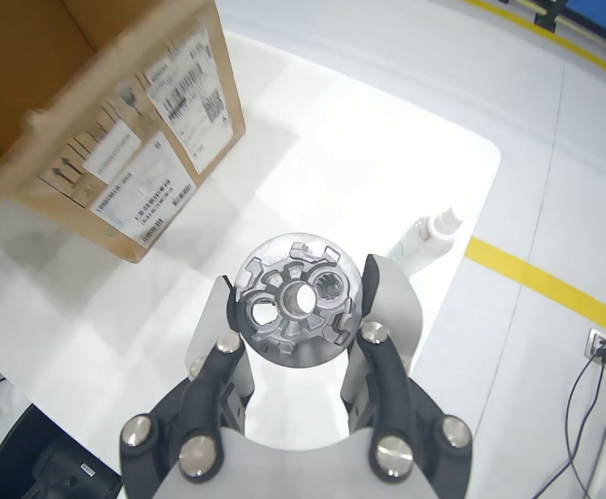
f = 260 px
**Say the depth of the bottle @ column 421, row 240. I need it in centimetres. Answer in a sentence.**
The camera is separated from the bottle @ column 421, row 240 by 22.0cm.

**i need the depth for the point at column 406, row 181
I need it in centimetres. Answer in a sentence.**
The distance between the lens and the point at column 406, row 181 is 36.0cm.

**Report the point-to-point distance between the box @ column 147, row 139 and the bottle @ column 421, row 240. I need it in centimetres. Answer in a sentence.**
The estimated distance from the bottle @ column 421, row 240 to the box @ column 147, row 139 is 27.1cm.

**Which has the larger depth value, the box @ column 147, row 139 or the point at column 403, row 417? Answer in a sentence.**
Of the box @ column 147, row 139 and the point at column 403, row 417, the one with the larger depth is the box @ column 147, row 139.

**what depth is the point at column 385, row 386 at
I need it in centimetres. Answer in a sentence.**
The point at column 385, row 386 is at a depth of 6.9cm.

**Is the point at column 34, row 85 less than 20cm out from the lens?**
no

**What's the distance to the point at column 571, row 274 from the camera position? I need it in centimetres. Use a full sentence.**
The camera's distance to the point at column 571, row 274 comes out to 98.7cm.

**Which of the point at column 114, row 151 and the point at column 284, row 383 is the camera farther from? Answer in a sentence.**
Comparing how far the point at column 114, row 151 and the point at column 284, row 383 are from the camera, the farther is the point at column 284, row 383.

